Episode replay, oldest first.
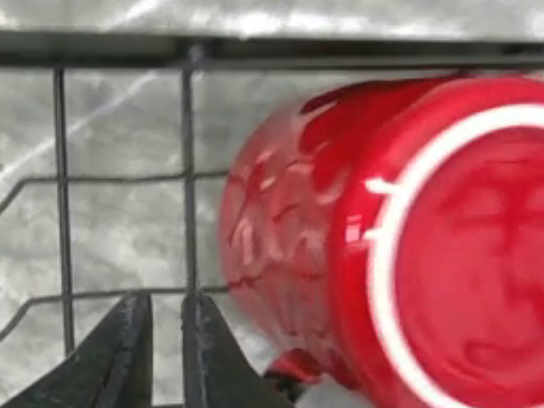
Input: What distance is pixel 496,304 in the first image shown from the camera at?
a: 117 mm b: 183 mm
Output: b
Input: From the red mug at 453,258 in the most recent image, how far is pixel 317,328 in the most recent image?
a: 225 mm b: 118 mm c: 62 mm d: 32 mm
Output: d
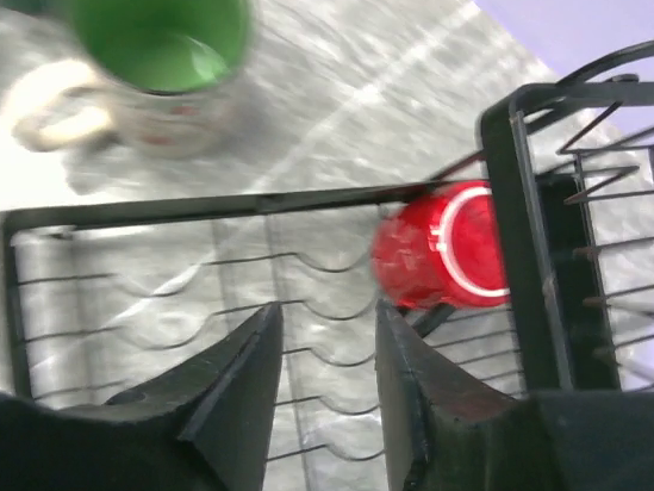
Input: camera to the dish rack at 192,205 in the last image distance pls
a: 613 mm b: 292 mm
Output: b
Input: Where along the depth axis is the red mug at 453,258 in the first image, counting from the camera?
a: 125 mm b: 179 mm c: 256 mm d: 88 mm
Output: b
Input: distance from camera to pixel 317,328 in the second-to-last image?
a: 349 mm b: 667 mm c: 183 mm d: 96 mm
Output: c
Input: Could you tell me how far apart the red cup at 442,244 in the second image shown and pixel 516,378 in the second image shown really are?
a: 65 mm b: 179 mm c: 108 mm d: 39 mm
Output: b
